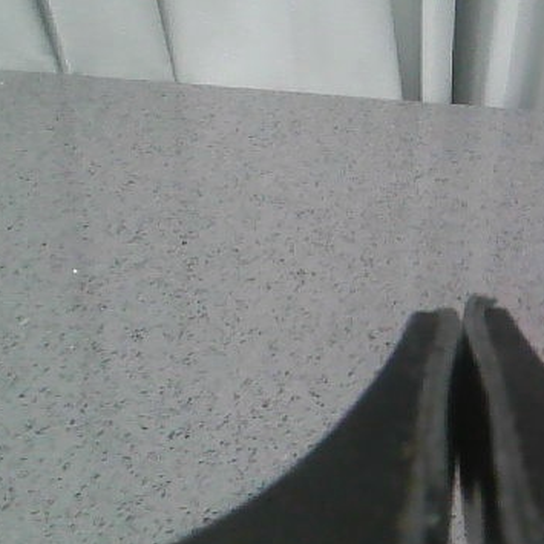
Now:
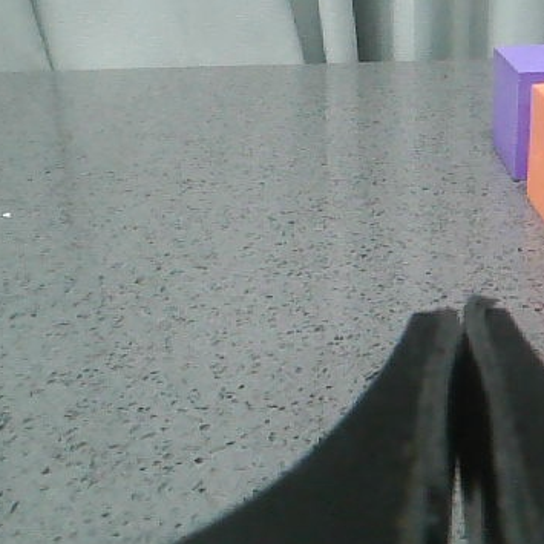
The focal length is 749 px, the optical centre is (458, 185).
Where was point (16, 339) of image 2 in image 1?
[171, 461]
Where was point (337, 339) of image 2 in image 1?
hidden
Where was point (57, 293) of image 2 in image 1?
[199, 407]
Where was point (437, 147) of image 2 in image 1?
[516, 249]
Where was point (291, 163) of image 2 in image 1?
[386, 254]
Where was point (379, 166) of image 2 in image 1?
[463, 270]
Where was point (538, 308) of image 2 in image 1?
out of view
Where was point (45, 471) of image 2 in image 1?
out of view
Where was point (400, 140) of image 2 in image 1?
[483, 233]
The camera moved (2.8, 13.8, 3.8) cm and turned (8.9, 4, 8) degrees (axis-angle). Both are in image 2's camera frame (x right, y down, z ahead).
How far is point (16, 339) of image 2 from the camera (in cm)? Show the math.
In image 1: (171, 461)
Lens distortion: small
Without the rotation = (171, 461) rotated by (-8.9, -4, -8) degrees = (138, 660)
Disparity in y = 660 - 339 = 321 px
Pixels from centre = 660 - 185 = 475 px
Depth = (focal length × move down - pixels from centre × move ahead) / disparity = (749 × 13.8 - 475 × 3.8) / 321 = (10336.2 - 1805) / 321 = 8531.2 / 321 = 26.6 cm
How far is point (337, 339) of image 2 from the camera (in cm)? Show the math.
In image 1: hidden, so can't triangulate
Depth by eye ≈ 26.9 cm
